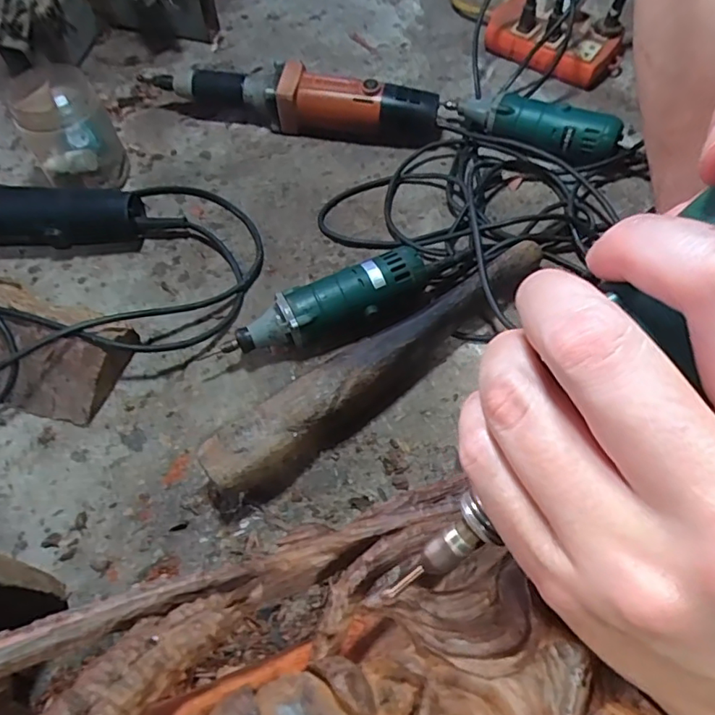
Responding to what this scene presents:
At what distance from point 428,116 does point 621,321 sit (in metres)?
0.652

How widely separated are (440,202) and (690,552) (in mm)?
595

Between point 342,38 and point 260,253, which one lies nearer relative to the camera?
point 260,253

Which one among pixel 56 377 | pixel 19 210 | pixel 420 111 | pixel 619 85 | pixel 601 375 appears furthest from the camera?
pixel 619 85

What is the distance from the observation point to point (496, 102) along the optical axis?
0.661m

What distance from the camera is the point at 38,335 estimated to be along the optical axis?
0.527 metres

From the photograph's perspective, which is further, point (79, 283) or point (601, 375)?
point (79, 283)

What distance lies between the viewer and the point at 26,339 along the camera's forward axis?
0.529 meters

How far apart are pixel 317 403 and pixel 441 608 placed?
31.0cm

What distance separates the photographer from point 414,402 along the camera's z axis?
528 mm

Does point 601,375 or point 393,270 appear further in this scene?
point 393,270

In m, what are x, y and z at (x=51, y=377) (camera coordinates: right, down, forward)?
(-0.291, 0.019, 0.528)

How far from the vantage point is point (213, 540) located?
463mm

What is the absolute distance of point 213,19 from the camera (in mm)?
861

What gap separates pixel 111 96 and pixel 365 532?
0.813m

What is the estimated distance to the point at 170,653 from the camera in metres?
0.158

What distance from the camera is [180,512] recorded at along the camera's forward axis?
18.80 inches

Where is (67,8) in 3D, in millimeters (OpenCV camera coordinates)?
(-397, -478, 758)

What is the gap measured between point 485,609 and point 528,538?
62 mm

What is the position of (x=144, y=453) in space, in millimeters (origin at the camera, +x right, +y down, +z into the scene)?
(-195, 88, 507)

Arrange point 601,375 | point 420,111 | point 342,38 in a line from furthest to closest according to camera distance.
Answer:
point 342,38
point 420,111
point 601,375

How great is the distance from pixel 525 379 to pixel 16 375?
0.554 m

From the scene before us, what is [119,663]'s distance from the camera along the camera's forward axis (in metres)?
0.150
